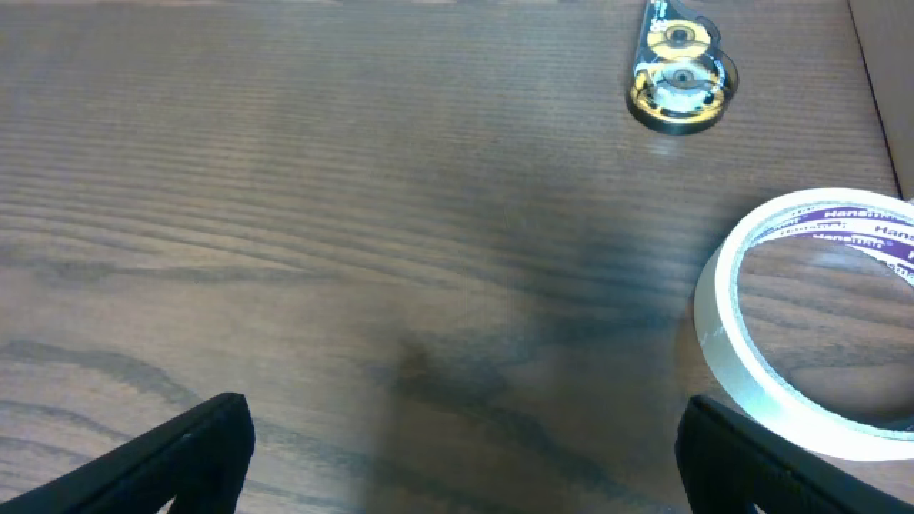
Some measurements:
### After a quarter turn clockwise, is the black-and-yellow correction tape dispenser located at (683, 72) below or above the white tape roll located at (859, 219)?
above

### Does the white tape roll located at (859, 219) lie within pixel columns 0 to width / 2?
no

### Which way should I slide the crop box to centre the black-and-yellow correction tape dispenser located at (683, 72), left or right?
right

